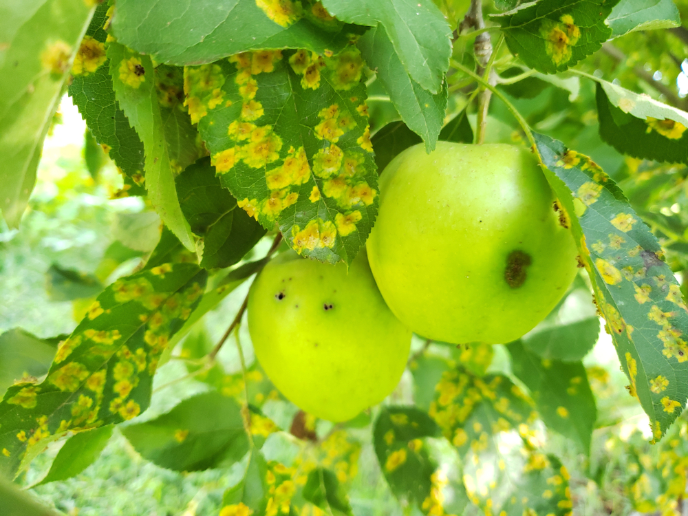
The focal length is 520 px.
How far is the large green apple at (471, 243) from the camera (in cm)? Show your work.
Edges: (366, 242), (575, 242)
Actual size ≈ 6.3 cm
Size in the image = 575 - 366 = 209 px
Distance from the camera = focal length × actual size / size in the image = 520 × 6.3 / 209 = 15.7 cm
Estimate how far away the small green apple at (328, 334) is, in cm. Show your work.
Edges: (339, 262), (339, 422)
Actual size ≈ 6.1 cm
Size in the image = 422 - 262 = 160 px
Distance from the camera = focal length × actual size / size in the image = 520 × 6.1 / 160 = 19.8 cm
